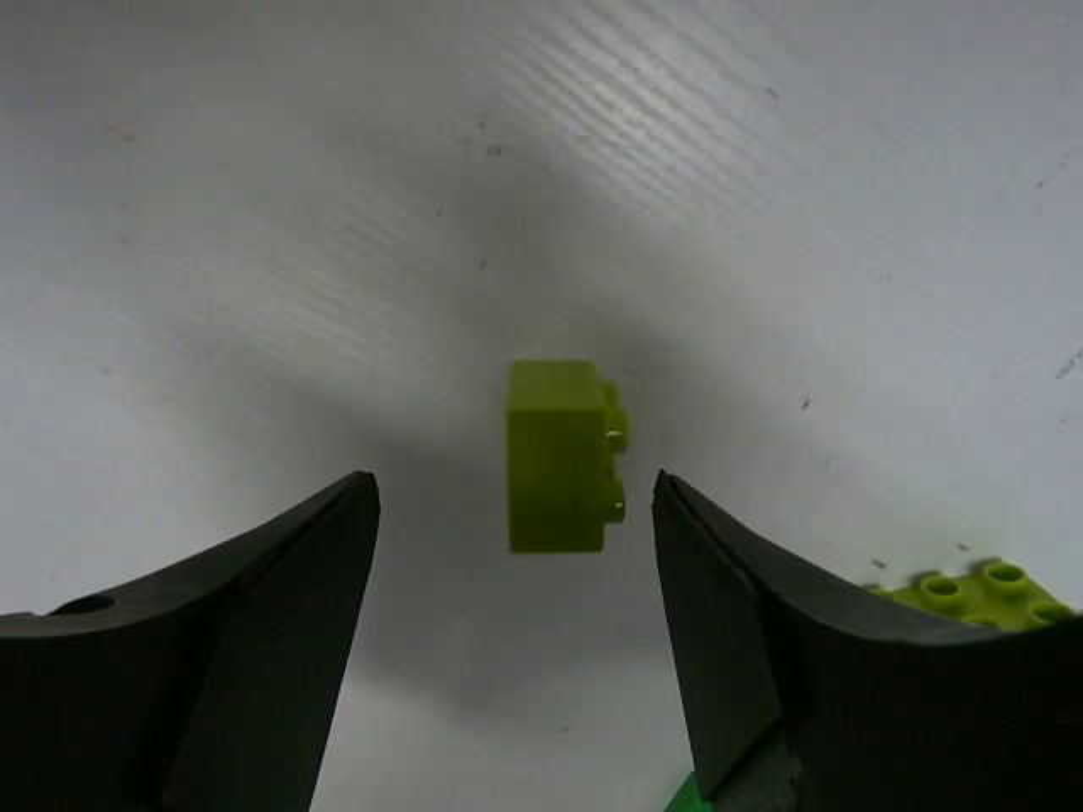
At which pixel can you see a yellow-green brick, and how far away, in inches? column 560, row 457, 4.9in
